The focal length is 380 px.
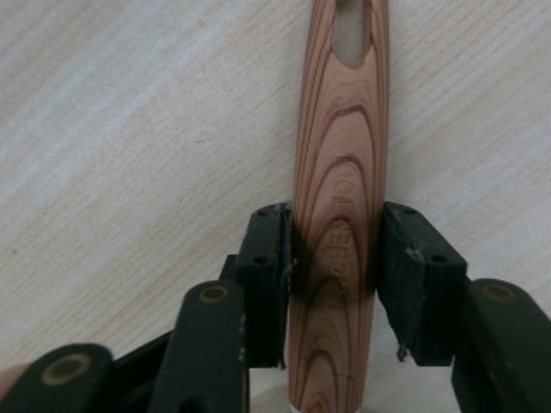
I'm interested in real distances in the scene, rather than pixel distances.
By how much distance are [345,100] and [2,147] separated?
0.10 meters

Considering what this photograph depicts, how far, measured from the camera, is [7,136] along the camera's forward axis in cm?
11.0

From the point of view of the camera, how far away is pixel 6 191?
113 millimetres

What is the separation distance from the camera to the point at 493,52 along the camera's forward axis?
0.320 feet

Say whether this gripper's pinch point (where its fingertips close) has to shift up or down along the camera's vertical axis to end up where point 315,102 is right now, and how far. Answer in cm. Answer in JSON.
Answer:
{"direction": "up", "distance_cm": 3.1}

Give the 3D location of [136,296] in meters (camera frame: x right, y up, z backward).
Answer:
(-0.042, -0.028, -0.117)

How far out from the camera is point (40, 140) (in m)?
0.11

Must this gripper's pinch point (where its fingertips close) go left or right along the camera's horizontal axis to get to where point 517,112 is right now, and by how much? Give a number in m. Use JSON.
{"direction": "right", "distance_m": 0.050}

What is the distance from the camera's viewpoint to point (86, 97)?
107 mm

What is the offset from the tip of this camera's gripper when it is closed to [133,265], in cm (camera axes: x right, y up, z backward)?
(-6.1, -1.0, -0.3)

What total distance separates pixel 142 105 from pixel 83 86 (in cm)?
1.7

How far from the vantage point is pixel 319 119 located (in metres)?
0.08

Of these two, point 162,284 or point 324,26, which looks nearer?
point 324,26

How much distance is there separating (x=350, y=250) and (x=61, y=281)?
3.49 inches

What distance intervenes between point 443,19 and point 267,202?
69 mm

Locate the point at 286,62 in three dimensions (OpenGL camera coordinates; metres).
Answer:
(0.003, 0.039, -0.102)

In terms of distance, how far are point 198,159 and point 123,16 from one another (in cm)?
4.2

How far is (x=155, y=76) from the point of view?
104mm

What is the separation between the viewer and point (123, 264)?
11.5cm

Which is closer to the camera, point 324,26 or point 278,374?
point 324,26

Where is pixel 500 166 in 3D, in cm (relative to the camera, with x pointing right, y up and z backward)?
(6.5, 1.2, -10.3)

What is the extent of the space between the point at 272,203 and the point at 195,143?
1.09 inches

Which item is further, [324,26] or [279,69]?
[279,69]

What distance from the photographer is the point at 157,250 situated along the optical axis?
0.11 metres

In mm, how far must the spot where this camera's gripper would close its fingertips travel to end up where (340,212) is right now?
27
